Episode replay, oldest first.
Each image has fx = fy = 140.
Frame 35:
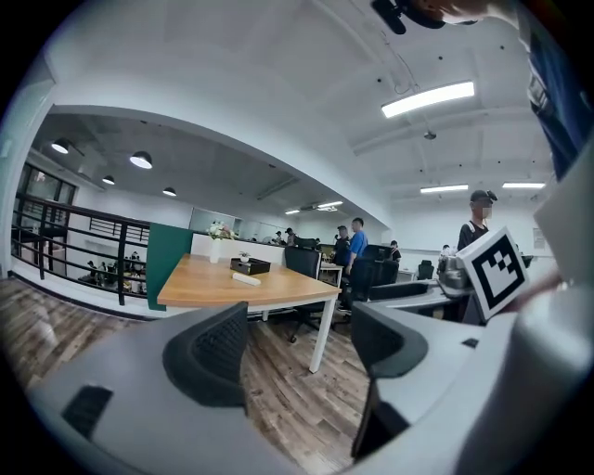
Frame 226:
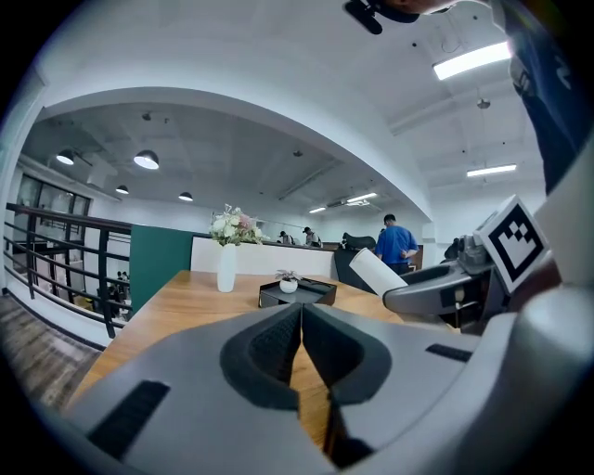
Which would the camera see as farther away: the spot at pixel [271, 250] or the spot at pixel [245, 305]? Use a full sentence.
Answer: In this photo, of the spot at pixel [271, 250] and the spot at pixel [245, 305], the more distant one is the spot at pixel [271, 250].
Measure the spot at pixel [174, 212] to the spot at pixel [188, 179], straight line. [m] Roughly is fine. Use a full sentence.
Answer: In the real scene, the spot at pixel [174, 212] and the spot at pixel [188, 179] are separated by 1.3 m, point to point.
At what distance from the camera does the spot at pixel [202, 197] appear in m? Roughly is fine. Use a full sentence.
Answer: The distance between the lens and the spot at pixel [202, 197] is 4.3 m.
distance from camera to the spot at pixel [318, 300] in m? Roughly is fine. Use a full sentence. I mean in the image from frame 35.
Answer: Measured from the camera, the spot at pixel [318, 300] is 0.8 m away.
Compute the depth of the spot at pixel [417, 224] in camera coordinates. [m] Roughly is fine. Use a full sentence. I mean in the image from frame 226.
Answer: The spot at pixel [417, 224] is at a depth of 3.8 m.
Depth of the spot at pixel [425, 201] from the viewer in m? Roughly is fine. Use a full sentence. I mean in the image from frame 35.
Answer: The image puts the spot at pixel [425, 201] at a depth of 3.9 m.
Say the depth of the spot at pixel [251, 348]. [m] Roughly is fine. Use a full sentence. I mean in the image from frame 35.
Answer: The spot at pixel [251, 348] sits 1.1 m from the camera.
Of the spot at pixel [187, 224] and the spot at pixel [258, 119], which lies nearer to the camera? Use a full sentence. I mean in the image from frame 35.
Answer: Looking at the spot at pixel [187, 224] and the spot at pixel [258, 119], the camera sits closer to the spot at pixel [258, 119].
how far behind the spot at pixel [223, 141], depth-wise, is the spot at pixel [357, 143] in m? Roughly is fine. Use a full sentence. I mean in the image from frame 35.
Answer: Measured from the camera, the spot at pixel [357, 143] sits behind the spot at pixel [223, 141] by 1.4 m.
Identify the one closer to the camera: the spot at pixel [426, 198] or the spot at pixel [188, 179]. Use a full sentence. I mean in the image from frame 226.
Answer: Depth-wise, of the spot at pixel [426, 198] and the spot at pixel [188, 179], the nearer is the spot at pixel [426, 198].
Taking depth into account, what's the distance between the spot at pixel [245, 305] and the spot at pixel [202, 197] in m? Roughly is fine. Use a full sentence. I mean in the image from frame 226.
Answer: The real-world distance between the spot at pixel [245, 305] and the spot at pixel [202, 197] is approximately 5.3 m.
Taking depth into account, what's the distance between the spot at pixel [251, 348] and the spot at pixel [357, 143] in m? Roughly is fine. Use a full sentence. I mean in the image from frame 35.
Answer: The estimated distance from the spot at pixel [357, 143] to the spot at pixel [251, 348] is 4.2 m.
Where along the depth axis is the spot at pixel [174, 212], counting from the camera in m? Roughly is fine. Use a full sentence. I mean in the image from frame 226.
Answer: The distance between the lens and the spot at pixel [174, 212] is 3.9 m.
